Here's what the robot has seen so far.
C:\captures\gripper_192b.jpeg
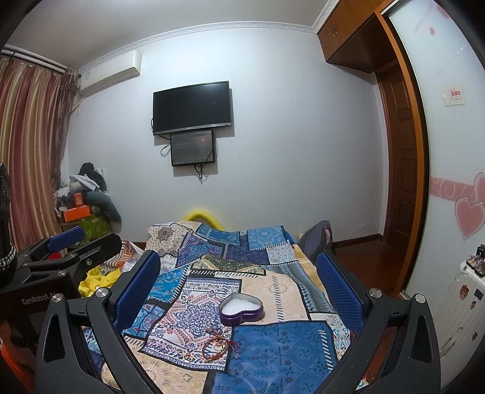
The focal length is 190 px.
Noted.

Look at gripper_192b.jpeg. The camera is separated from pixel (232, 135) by 5.2 ft.
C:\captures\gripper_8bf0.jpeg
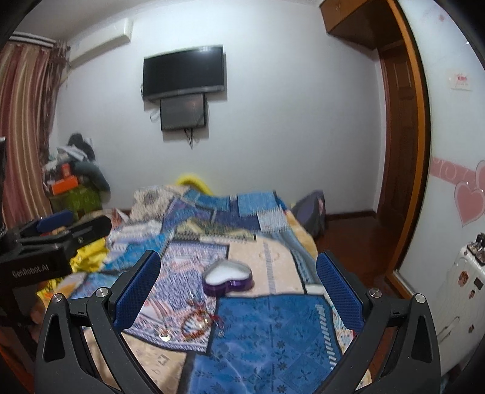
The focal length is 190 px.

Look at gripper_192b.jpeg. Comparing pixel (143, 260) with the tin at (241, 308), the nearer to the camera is pixel (143, 260).
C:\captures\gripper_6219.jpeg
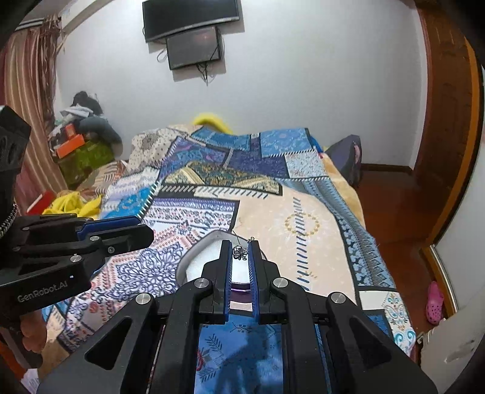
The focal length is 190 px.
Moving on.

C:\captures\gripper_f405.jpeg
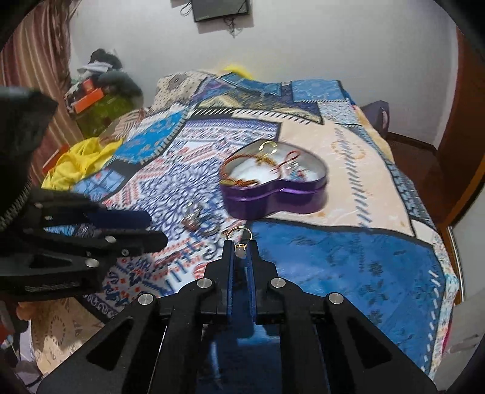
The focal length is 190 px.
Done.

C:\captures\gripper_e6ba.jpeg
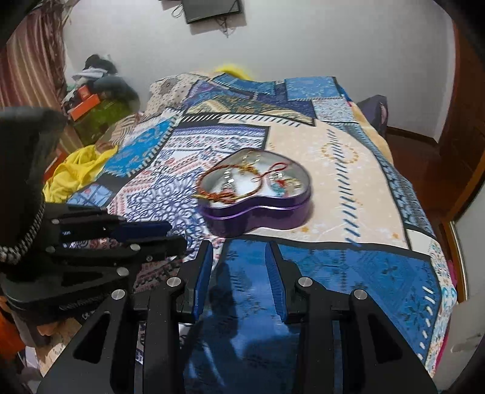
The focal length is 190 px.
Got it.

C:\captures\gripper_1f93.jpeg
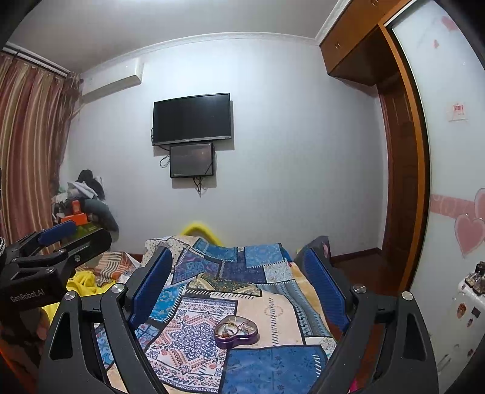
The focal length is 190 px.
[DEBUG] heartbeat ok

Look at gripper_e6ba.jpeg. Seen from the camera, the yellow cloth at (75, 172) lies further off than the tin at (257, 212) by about 1.1 ft.
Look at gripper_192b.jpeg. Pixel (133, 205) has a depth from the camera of 5.6 ft.
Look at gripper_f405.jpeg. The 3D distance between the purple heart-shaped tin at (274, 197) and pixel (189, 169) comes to 0.4 ft.
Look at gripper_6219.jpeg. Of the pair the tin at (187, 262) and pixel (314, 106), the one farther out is pixel (314, 106).
